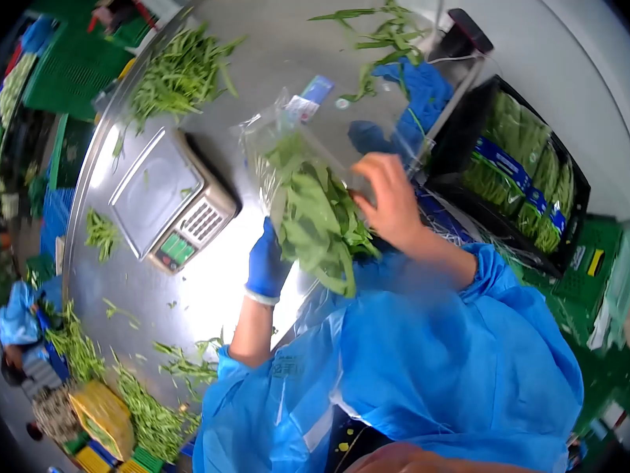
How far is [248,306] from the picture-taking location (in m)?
0.380

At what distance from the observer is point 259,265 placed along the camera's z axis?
0.382 metres

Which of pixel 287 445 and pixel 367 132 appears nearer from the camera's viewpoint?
pixel 287 445

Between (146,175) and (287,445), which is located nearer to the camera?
(287,445)

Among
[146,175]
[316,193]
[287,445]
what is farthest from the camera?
[146,175]

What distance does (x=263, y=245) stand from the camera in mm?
388

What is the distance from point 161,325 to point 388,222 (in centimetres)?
92.5

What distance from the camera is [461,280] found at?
321mm

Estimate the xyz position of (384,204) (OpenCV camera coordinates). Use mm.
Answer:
(91, -42, 310)

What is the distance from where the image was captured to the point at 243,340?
383 mm

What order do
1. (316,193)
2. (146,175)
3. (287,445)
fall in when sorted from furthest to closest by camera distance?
(146,175) → (316,193) → (287,445)

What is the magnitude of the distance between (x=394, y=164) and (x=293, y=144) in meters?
0.240

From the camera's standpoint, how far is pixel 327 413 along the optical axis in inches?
6.37

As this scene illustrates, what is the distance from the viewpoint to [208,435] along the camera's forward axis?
18.5 cm

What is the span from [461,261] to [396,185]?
0.527 feet

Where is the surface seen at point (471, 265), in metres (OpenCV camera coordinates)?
(0.244, 0.044, 0.320)

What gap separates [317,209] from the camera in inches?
12.06

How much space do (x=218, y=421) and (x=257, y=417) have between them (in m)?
0.049

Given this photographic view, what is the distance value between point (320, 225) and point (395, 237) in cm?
11.5

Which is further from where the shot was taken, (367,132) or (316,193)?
(367,132)

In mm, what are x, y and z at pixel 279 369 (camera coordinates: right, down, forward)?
(-44, 160, 260)

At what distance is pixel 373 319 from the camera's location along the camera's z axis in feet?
0.857

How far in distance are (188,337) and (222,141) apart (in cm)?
71.3
